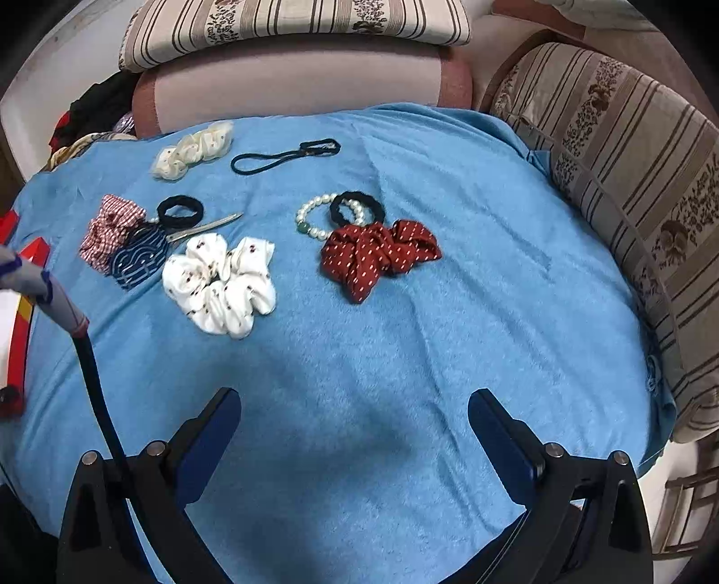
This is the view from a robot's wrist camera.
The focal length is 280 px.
> Give an estimate of the distance between the point at (355, 267) and the point at (165, 342).
A) 103 millimetres
B) 166 millimetres
C) 266 millimetres
B
> The point at (355, 267) or the point at (463, 85), farther from camera?
A) the point at (463, 85)
B) the point at (355, 267)
A
> What distance is the point at (241, 135) from the camera at?
A) 728 millimetres
B) 1041 millimetres
C) 355 millimetres
D) 509 millimetres
C
> How far back from the lens is the point at (315, 524)?
A) 557 millimetres
B) 133 millimetres
C) 273 millimetres
D) 1139 millimetres
B
> How much distance separates the camera from the point at (221, 294)?
A) 176 millimetres
B) 363 millimetres
A
> The point at (192, 416) is how far from the camera?
A) 275 millimetres
B) 160 millimetres
C) 473 millimetres
B
> Find the depth of the point at (165, 342).
A) 117 millimetres
B) 185 millimetres
B
> Next, the distance between the point at (221, 294) and the point at (315, 524).
A) 67 millimetres
B) 265 millimetres
C) 167 millimetres
D) 106 millimetres
C
